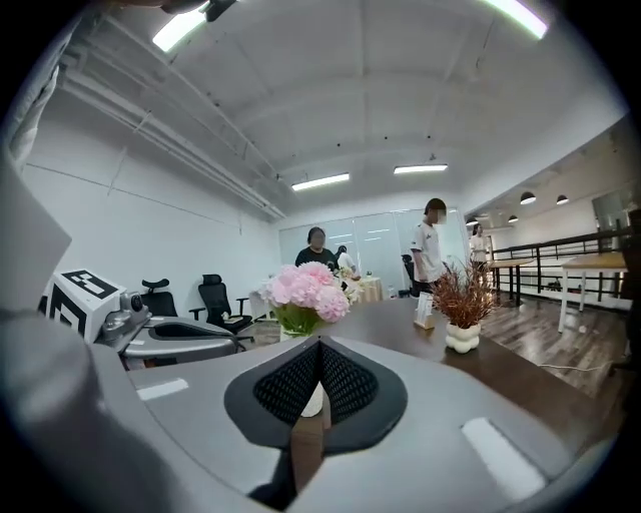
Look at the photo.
distance camera to pixel (275, 248): 13.9 ft
Euclidean distance pixel (329, 243) to pixel (281, 257): 4.5 ft
estimated depth of pixel (414, 333): 1.7 ft
